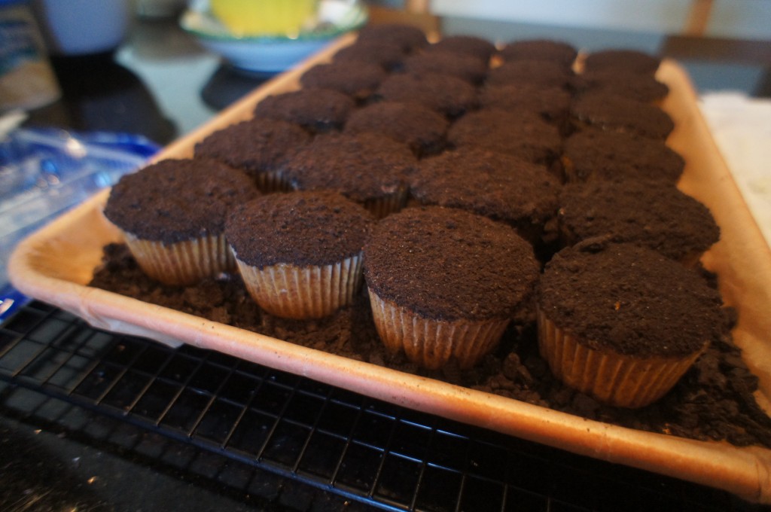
* **the cupcake in paper liner at x=622, y=320 z-depth:** 9 in
* **gripper opening for the cupcake in paper liner at x=622, y=320:** 3 in
* **measured depth of the row of cupcakes at x=443, y=240:** 10 in
* **the row of cupcakes at x=443, y=240 measured length:** 11 in
